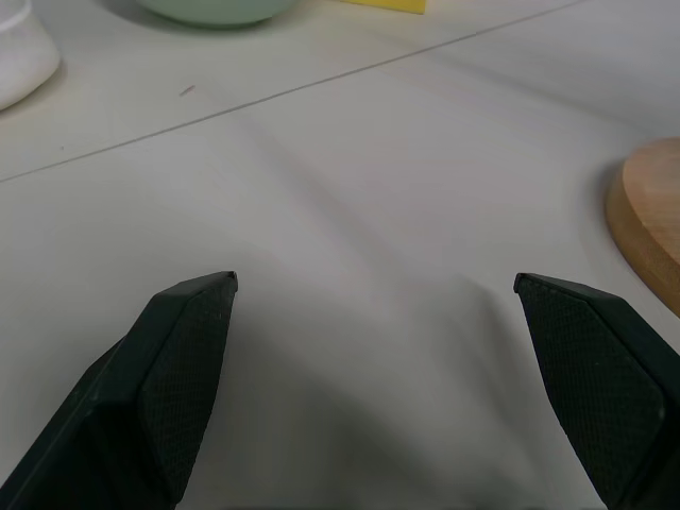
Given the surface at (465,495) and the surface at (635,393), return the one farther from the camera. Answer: surface at (465,495)
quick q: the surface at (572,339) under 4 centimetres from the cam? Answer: No.
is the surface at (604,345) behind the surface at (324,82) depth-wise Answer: No.
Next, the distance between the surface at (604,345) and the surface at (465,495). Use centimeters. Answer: 5
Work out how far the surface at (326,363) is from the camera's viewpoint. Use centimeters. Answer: 11
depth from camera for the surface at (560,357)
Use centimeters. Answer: 8
